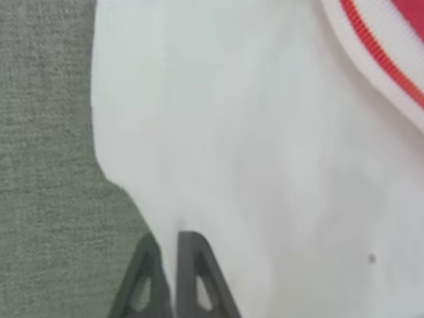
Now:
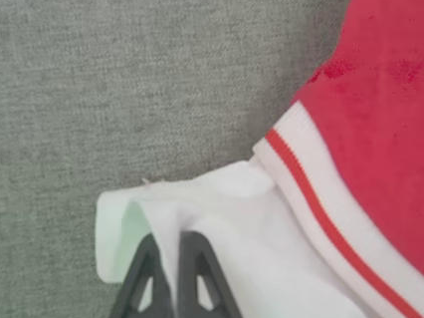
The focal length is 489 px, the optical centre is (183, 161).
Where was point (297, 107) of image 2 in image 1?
out of view
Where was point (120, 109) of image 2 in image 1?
out of view
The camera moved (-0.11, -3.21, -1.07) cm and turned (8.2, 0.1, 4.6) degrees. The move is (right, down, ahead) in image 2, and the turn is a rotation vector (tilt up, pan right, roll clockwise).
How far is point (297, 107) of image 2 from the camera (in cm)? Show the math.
Match in image 1: out of view, so can't triangulate
Depth ≈ 12.8 cm
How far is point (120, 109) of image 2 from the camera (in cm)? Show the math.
Match in image 1: out of view, so can't triangulate
Depth ≈ 14.2 cm
